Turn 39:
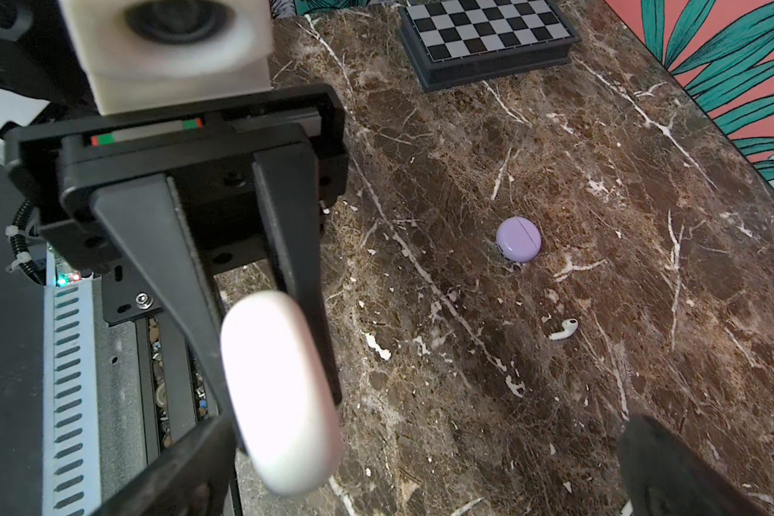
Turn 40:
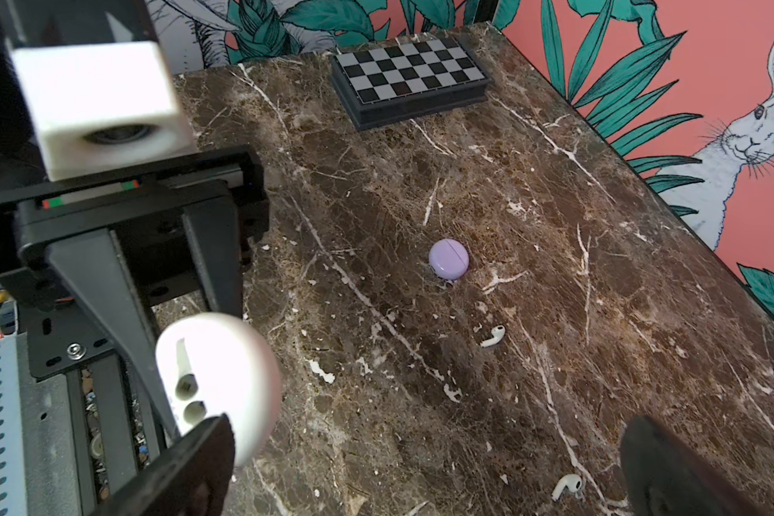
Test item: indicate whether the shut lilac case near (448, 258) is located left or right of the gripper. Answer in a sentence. It's right for the shut lilac case near (448, 258).
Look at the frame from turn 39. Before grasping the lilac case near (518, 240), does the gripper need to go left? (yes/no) no
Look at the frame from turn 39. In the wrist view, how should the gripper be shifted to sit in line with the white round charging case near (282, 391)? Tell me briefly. Approximately 1.2 inches left and 0.5 inches up.
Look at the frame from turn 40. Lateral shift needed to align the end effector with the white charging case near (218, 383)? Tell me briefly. Should be 2.5 inches left.
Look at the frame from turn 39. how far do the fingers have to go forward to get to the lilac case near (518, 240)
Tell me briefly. Something like 12.2 inches.
